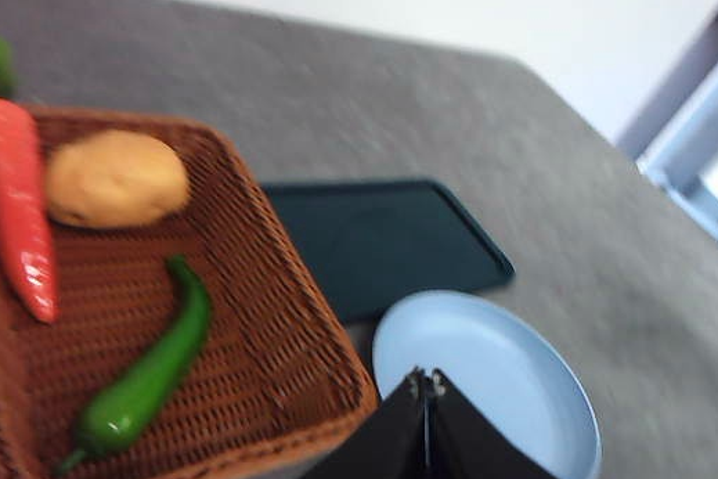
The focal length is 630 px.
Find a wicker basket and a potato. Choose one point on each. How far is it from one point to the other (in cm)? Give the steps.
Wicker basket: pixel (285, 346), depth ≈ 41.4 cm
Potato: pixel (118, 179), depth ≈ 40.9 cm
Gap in the image plane ≈ 15.3 cm
Depth gap = 41.4 - 40.9 = 0.5 cm
Straight-line distance = √(gap in the image plane² + depth gap²) = √(15.3² + 0.5²) = 15.3 cm
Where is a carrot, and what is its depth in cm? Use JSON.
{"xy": [17, 206], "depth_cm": 37.1}
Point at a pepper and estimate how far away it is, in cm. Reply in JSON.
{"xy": [143, 375], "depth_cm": 34.4}
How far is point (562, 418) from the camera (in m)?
0.529
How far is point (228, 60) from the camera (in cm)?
71.4
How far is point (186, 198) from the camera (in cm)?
49.7
